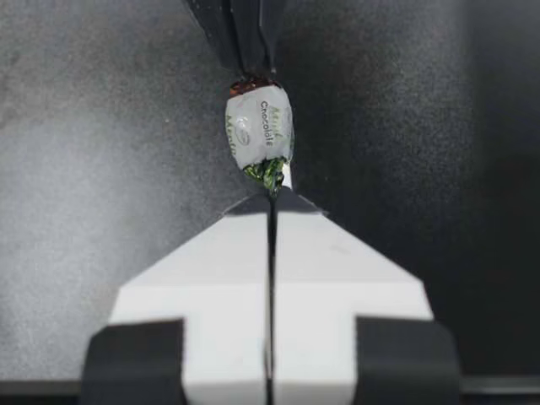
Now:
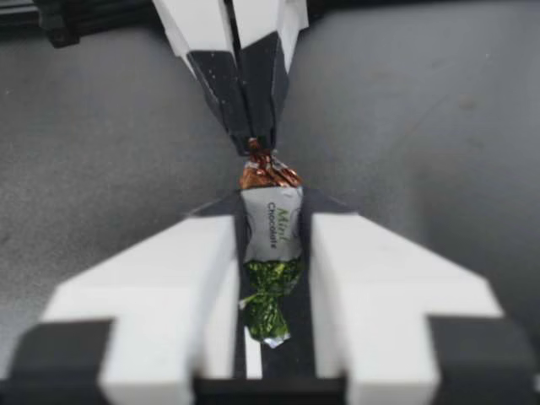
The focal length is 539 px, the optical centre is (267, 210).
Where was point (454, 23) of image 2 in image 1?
out of view
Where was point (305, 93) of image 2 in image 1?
out of view
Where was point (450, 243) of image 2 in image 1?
[495, 46]
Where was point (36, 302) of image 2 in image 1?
[61, 126]
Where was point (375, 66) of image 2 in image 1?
out of view
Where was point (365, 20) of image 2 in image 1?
out of view
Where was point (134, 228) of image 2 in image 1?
[148, 40]
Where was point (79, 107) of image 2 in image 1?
out of view
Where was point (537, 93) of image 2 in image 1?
out of view
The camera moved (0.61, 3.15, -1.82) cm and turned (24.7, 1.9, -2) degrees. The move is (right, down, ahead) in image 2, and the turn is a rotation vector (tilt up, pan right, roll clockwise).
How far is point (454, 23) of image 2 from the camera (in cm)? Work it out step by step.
Match in image 1: out of view, so can't triangulate
Depth ≈ 52.5 cm
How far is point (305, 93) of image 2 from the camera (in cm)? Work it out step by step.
Match in image 1: out of view, so can't triangulate
Depth ≈ 47.8 cm
